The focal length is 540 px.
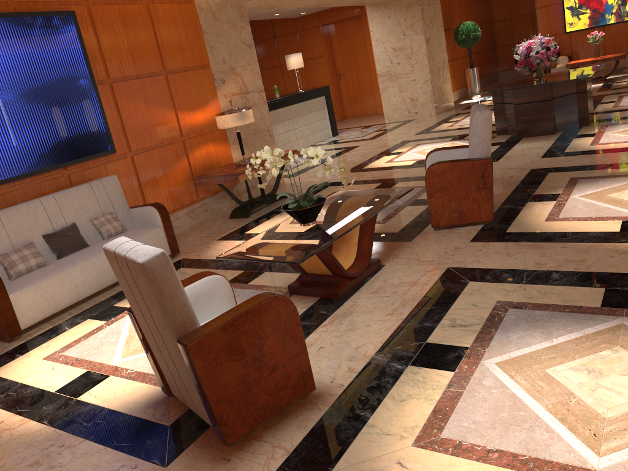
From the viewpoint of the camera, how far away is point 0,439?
2913mm

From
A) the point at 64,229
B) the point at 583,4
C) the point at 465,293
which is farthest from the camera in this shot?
the point at 583,4

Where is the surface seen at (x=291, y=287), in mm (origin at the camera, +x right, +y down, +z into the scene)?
(-170, 542, 4007)

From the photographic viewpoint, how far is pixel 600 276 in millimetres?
3325

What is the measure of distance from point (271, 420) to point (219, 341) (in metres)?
0.55

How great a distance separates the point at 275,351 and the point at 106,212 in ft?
11.4

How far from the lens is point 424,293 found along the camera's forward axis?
11.8 ft

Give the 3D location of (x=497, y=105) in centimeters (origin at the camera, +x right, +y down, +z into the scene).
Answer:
(284, -167, 839)

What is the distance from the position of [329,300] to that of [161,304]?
171cm

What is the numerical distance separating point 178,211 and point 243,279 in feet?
7.90

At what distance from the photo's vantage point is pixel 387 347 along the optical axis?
119 inches

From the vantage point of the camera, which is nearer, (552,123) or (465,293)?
(465,293)

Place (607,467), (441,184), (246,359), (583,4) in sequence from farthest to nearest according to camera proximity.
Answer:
(583,4) → (441,184) → (246,359) → (607,467)

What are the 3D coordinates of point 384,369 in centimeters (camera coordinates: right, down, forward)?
(37, 81, 281)

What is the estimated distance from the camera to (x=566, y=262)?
361 cm

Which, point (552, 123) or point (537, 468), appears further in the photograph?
point (552, 123)

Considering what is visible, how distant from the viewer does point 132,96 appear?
6.05 metres

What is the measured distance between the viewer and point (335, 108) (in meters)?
15.5

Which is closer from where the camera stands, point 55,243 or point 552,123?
point 55,243

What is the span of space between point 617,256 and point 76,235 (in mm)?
4398

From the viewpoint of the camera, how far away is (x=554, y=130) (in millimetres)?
7700

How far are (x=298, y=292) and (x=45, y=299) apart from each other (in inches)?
83.3

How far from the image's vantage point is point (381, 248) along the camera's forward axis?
4608 mm
